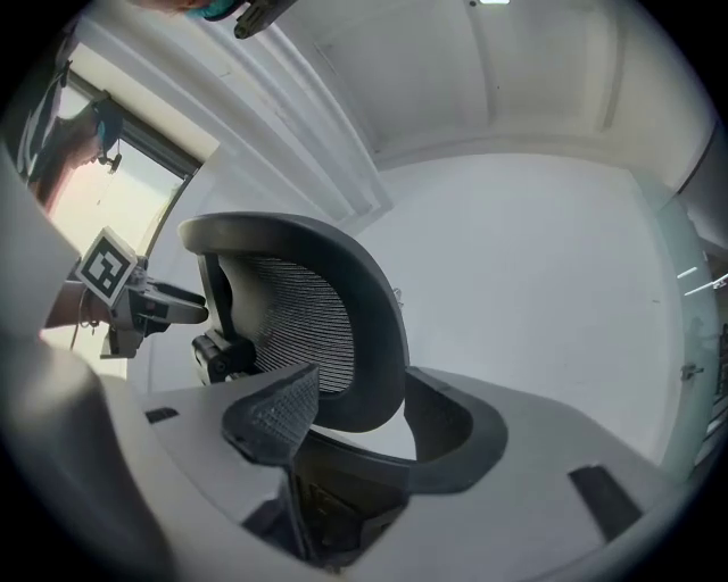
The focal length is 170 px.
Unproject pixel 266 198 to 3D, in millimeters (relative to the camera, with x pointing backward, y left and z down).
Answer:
(-896, 600, -546)

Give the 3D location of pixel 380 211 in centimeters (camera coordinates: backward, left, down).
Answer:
(-121.2, -11.5, -56.4)

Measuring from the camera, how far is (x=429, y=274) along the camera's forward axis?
87.9cm

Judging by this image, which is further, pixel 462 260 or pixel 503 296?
pixel 462 260

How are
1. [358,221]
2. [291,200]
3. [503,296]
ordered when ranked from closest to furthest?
[503,296] < [291,200] < [358,221]

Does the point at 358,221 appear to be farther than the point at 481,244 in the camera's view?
Yes

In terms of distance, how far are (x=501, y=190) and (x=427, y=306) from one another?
2.832 ft

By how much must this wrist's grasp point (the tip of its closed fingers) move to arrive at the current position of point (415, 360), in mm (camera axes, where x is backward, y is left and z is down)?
(-662, -250, 299)

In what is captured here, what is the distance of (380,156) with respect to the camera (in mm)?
1652

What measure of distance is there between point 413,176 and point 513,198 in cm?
73.6

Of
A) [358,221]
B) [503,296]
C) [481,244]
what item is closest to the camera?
[503,296]

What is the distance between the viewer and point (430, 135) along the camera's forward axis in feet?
4.61

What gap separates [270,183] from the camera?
89.3 cm

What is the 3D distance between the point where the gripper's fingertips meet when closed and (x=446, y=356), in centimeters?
76.0

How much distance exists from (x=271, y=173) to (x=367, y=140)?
1338 millimetres

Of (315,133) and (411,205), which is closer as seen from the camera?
(315,133)

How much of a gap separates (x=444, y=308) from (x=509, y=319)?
30.4 centimetres

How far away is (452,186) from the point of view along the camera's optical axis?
979 millimetres

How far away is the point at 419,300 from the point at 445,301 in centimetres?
13.2

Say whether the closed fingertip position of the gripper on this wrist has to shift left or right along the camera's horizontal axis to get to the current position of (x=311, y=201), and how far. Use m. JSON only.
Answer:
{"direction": "left", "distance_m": 0.402}

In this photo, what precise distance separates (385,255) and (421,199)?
47.6cm

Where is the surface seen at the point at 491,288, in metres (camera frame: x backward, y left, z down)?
(-0.701, -0.597, 0.002)

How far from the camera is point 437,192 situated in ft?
3.35

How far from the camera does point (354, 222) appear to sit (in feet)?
4.31

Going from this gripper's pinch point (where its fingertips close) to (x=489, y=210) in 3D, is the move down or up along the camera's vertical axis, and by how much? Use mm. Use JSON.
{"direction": "up", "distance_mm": 494}

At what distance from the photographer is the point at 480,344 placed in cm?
65.3

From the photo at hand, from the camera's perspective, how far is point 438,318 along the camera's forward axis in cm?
78.4
